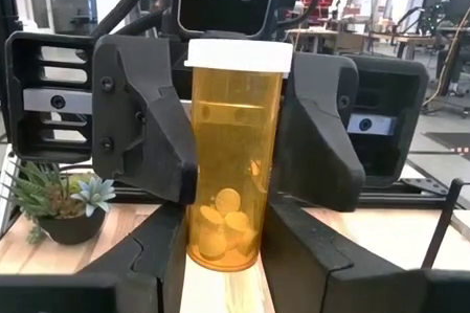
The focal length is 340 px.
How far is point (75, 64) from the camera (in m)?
0.150
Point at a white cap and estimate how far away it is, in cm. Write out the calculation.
Pixel: (215, 53)
Opposite edges: (188, 52), (291, 58)
Apparent size = √((291 − 188)² + (58 − 52)²) = 103 px
Real size ≈ 2.6 cm
Depth = focal length × real size ÷ apparent size = 340 × 2.6 ÷ 103 = 8.6 cm
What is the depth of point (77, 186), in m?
0.458
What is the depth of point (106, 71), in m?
0.131
